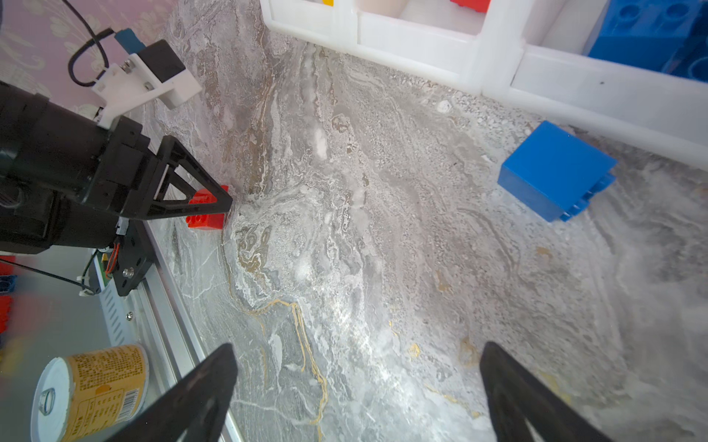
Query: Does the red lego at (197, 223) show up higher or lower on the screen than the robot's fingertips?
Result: In the picture, the red lego at (197, 223) appears higher than the robot's fingertips.
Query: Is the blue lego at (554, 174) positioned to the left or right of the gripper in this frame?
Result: Should be right.
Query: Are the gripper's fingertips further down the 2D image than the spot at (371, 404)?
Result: No.
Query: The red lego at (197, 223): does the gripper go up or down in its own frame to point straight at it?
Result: For pointing at the red lego at (197, 223), the required vertical shift in the gripper's own frame is down.
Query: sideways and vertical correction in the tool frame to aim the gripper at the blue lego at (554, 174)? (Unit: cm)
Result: Move the gripper 10.5 cm to the right and 4.7 cm up.
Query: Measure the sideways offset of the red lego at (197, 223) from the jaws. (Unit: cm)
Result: Something like 16.7 cm to the left.
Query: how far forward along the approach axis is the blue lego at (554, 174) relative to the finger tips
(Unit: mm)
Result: Approximately 62 mm.
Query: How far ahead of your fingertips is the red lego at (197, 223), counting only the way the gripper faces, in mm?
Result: The red lego at (197, 223) is 175 mm ahead.
